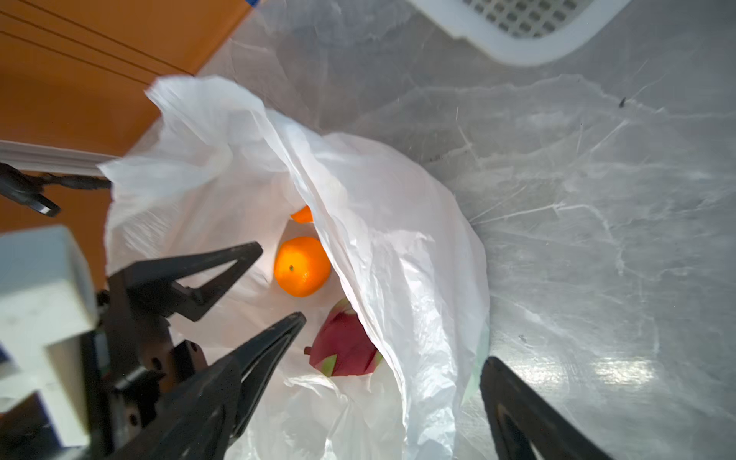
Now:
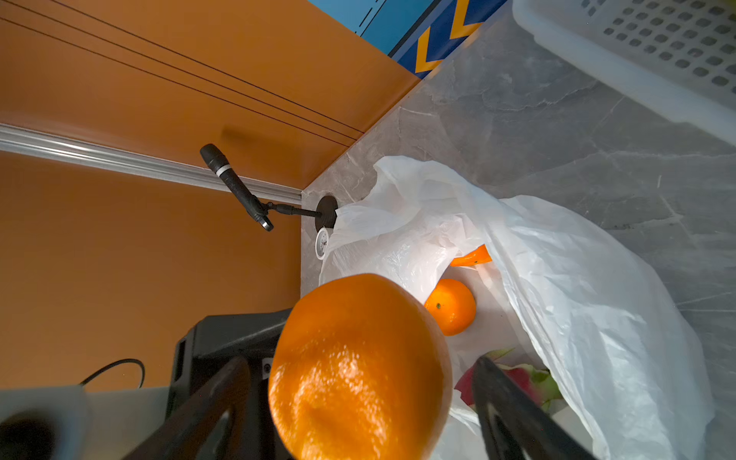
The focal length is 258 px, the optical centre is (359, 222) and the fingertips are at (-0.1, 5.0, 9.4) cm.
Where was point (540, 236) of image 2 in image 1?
[344, 162]
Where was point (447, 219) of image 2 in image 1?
[275, 168]
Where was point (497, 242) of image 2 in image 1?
[305, 175]
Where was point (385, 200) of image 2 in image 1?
[184, 148]
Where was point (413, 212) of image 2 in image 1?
[223, 161]
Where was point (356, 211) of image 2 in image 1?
[135, 165]
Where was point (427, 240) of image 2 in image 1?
[263, 198]
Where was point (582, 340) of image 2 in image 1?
[383, 270]
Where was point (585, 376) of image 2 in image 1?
[385, 306]
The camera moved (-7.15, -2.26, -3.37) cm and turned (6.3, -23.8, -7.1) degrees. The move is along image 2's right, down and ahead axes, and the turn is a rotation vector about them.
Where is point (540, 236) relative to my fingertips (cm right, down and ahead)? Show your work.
Same point in image 1: (344, 162)
Lens distortion: small
With the camera's turn undone = (344, 162) rotated by (-6.3, 23.8, 7.1) degrees = (461, 194)
Parallax in x = 461 - 540 = -79 px
Pixels from centre = 461 - 359 = 102 px
Depth = (focal length * move right - pixels from centre * move ahead) / parallax = (258 * (-7.15) - 102 * (-3.37)) / (-79) = (-1844.7 - (-343.74)) / (-79) = -1500.96 / (-79) = 19.0 cm
Right of the camera = (x - centre x) * depth / focal length = (540 - 359) * 19.0 / 258 = 13.3 cm
Down from the camera = (y - centre y) * depth / focal length = (236 - 222) * 19.0 / 258 = 1.0 cm
Offset = (right, down, depth) - fingertips = (13.3, 1.0, 19.0) - (-0.1, 5.0, 9.4) = (13.4, -4.0, 9.6) cm
Would the fingertips close on that exact spot? no
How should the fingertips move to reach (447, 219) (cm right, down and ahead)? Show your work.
Same point in image 1: (275, 168)
Lens distortion: small
With the camera's turn undone = (275, 168) rotated by (-6.3, 23.8, 7.1) degrees = (390, 196)
Parallax in x = 390 - 447 = -57 px
Pixels from centre = 390 - 359 = 31 px
Depth = (focal length * move right - pixels from centre * move ahead) / parallax = (258 * (-7.15) - 31 * (-3.37)) / (-57) = (-1844.7 - (-104.47)) / (-57) = -1740.23 / (-57) = 30.5 cm
Right of the camera = (x - centre x) * depth / focal length = (447 - 359) * 30.5 / 258 = 10.4 cm
Down from the camera = (y - centre y) * depth / focal length = (219 - 222) * 30.5 / 258 = -0.4 cm
Offset = (right, down, depth) - fingertips = (10.4, -0.4, 30.5) - (-0.1, 5.0, 9.4) = (10.5, -5.4, 21.1) cm
Would the fingertips close on that exact spot? no
